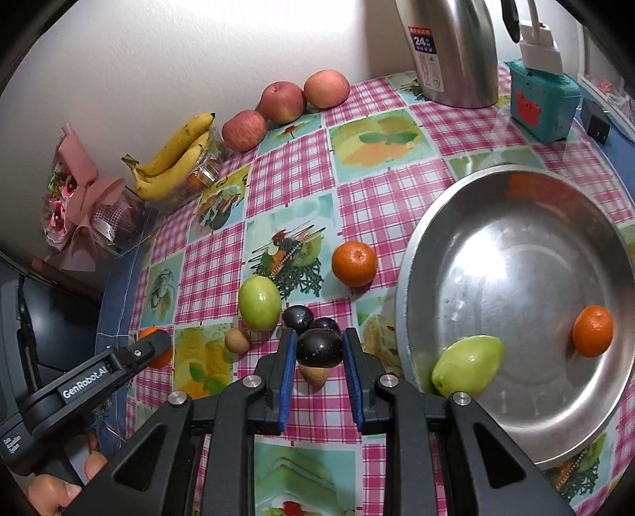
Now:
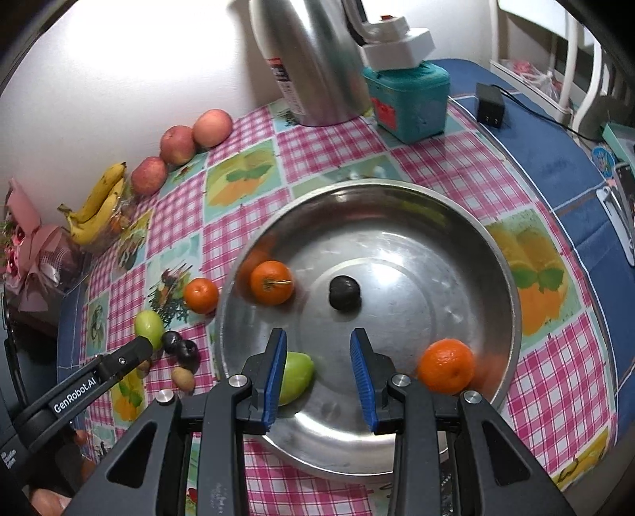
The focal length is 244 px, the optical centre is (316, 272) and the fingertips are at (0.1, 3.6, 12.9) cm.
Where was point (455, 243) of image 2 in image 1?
[594, 244]
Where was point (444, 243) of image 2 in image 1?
[587, 242]
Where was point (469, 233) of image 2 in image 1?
[611, 237]
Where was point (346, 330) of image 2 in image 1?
[525, 316]
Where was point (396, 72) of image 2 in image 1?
[544, 74]
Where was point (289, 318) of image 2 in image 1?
[469, 299]
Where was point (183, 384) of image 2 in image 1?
[317, 375]
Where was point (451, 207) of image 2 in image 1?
[601, 212]
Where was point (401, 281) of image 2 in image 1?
[564, 272]
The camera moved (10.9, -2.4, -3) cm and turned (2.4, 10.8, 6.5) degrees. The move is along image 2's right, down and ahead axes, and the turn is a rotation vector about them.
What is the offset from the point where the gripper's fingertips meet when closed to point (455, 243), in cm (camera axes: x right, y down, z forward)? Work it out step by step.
Match in image 1: (594, 244)
Lens distortion: too large to triangulate
Depth by eye ≈ 17.1 cm
Right of the camera ≈ 11.0 cm
Down from the camera ≈ -2.3 cm
Offset = (right, down, depth) - fingertips = (11.0, -2.3, 17.1) - (0.1, 3.6, 12.9) = (10.9, -5.9, 4.2) cm
Would the fingertips close on that exact spot? no
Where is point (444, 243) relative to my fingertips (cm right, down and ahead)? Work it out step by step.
Match in image 1: (587, 242)
Lens distortion: too large to triangulate
Depth by eye ≈ 17.9 cm
Right of the camera ≈ 10.4 cm
Down from the camera ≈ -2.4 cm
Offset = (right, down, depth) - fingertips = (10.4, -2.4, 17.9) - (0.1, 3.6, 12.9) = (10.3, -6.0, 5.0) cm
Would the fingertips close on that exact spot? no
